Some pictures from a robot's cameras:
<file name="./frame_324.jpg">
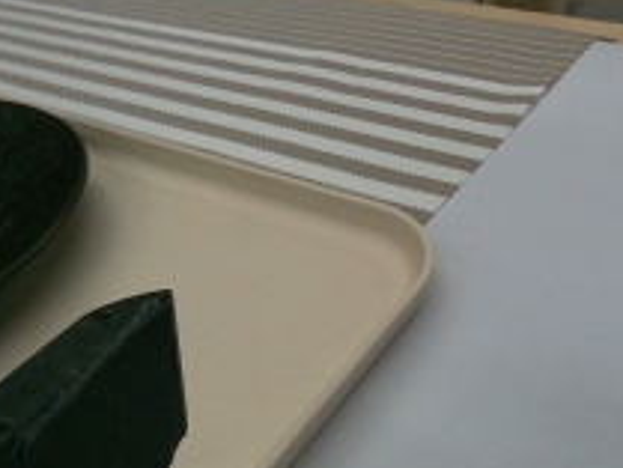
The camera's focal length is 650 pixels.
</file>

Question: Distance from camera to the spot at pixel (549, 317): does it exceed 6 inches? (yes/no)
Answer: yes

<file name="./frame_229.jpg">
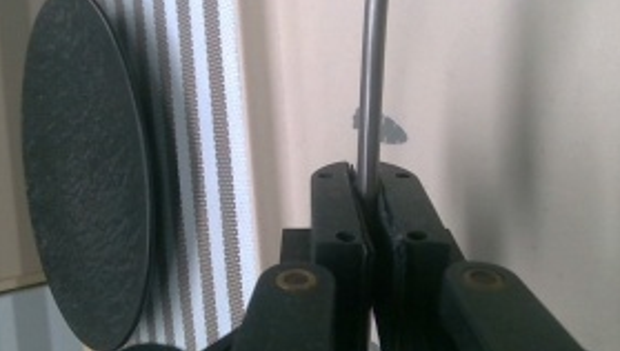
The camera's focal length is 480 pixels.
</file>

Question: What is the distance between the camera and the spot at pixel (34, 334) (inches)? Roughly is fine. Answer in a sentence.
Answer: Relative to the camera, the spot at pixel (34, 334) sits at a depth of 48 inches.

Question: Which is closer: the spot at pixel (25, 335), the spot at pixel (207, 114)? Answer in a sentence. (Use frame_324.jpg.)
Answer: Of the spot at pixel (25, 335) and the spot at pixel (207, 114), the camera is closer to the spot at pixel (25, 335).

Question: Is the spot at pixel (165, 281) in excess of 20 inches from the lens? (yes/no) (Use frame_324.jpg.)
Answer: no

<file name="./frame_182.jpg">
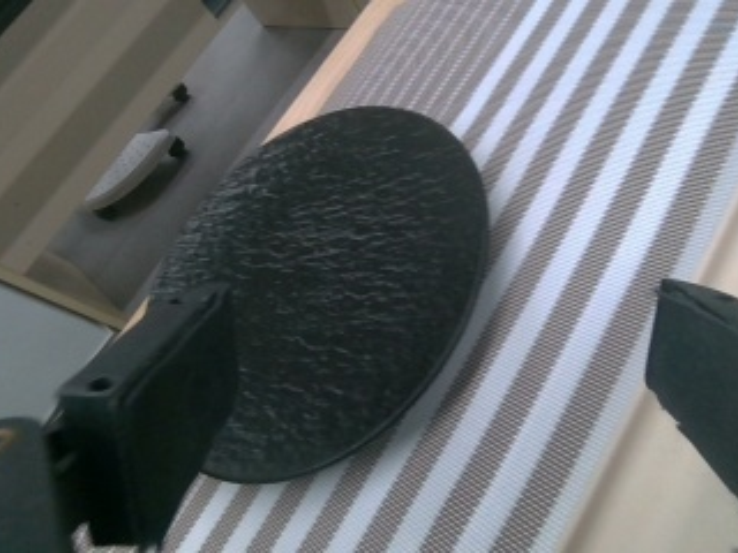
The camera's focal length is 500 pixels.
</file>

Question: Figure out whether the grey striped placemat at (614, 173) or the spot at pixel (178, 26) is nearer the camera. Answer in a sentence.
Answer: Weighing the spot at pixel (178, 26) against the grey striped placemat at (614, 173) for camera distance, the nearer is the grey striped placemat at (614, 173).

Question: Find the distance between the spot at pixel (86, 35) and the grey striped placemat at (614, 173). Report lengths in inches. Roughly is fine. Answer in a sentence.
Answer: Taking depth into account, the spot at pixel (86, 35) and the grey striped placemat at (614, 173) are 49 inches apart.

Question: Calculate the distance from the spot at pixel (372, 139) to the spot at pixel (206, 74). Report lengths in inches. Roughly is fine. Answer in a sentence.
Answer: distance from the spot at pixel (372, 139) to the spot at pixel (206, 74) is roughly 76 inches

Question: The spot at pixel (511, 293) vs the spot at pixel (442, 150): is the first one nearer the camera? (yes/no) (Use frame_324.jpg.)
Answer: yes

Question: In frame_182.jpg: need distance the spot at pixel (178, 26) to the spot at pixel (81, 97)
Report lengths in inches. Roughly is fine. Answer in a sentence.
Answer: As the crow flies, the spot at pixel (178, 26) to the spot at pixel (81, 97) is 11 inches.

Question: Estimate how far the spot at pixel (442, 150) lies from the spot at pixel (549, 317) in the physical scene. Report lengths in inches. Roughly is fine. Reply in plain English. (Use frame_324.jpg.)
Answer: Straight-line distance, the spot at pixel (549, 317) to the spot at pixel (442, 150): 4 inches.

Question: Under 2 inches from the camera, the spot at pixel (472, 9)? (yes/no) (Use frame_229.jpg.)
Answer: no

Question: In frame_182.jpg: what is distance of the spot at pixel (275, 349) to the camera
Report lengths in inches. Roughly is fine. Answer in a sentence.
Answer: Seen from the camera, the spot at pixel (275, 349) lies at a depth of 10 inches.

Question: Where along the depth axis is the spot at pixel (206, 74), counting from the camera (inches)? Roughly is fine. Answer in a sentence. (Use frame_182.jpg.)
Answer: The spot at pixel (206, 74) has a depth from the camera of 77 inches.

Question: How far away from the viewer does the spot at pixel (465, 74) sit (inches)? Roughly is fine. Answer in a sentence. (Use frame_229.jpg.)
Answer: Along the camera's viewing axis, the spot at pixel (465, 74) is 5 inches out.

